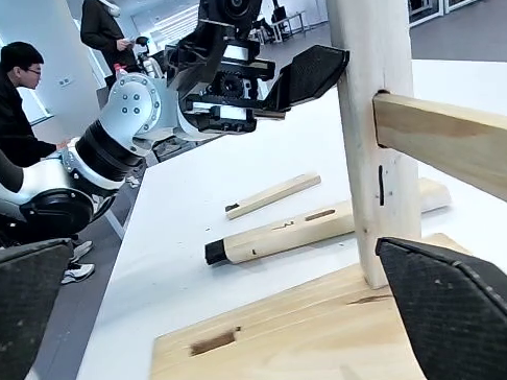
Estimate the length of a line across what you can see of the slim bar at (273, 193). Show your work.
True size ≈ 13.3 cm
Endpoints: (226, 214), (319, 175)
Size in the image = √((319 - 226)² + (214 - 175)²) = 101 px
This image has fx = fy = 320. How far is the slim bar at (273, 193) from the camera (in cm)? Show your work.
Depth = focal length × true size / size in the image = 320 × 13.3 / 101 = 42.1 cm
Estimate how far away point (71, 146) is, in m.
0.34
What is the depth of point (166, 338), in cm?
28.5
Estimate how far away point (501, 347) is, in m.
0.06
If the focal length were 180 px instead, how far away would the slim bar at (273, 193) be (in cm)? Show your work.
Depth = focal length × true size / size in the image = 180 × 13.3 / 101 = 23.7 cm
